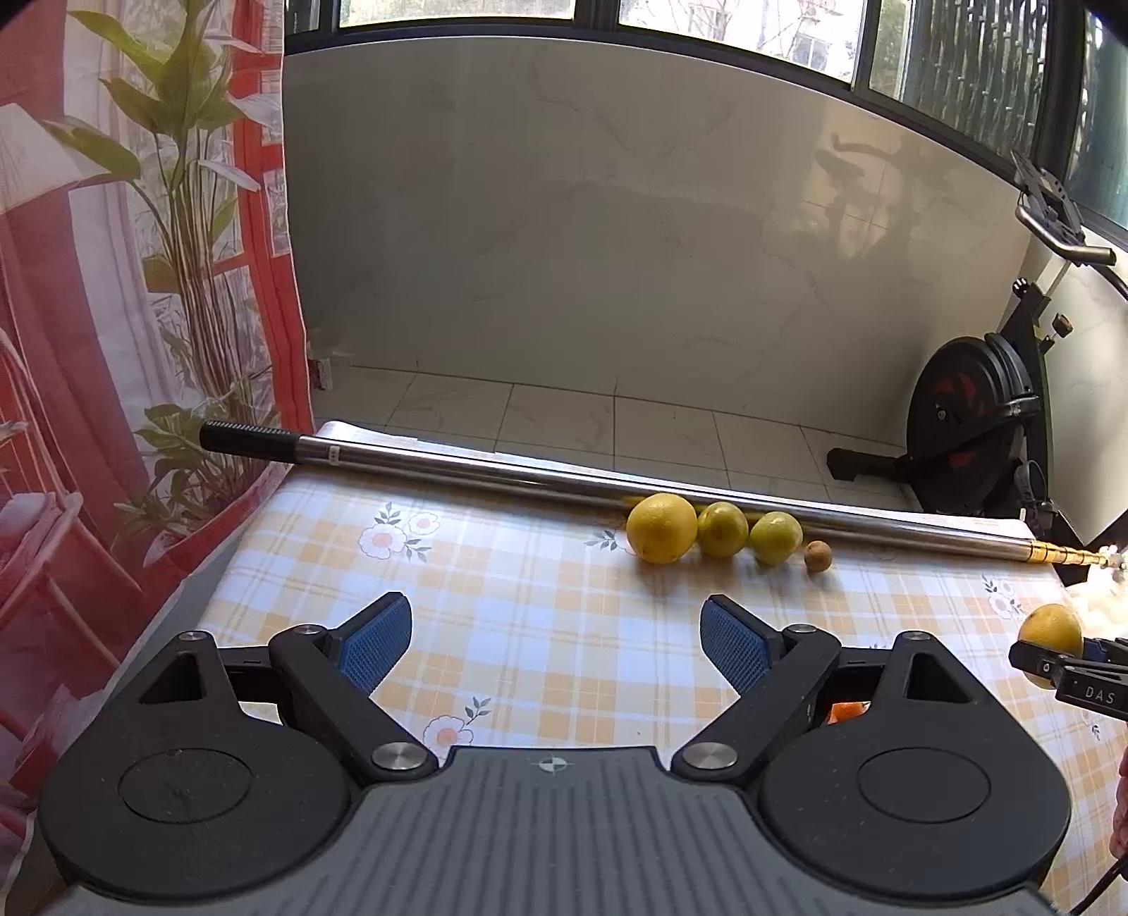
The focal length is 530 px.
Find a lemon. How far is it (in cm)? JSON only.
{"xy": [663, 523], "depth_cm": 40.1}
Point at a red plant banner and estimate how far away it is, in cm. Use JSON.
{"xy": [150, 316], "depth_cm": 51.1}
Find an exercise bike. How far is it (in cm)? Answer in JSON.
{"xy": [977, 434], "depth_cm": 96.7}
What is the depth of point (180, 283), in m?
0.54
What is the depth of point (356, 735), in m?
0.06
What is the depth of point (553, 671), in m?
0.34
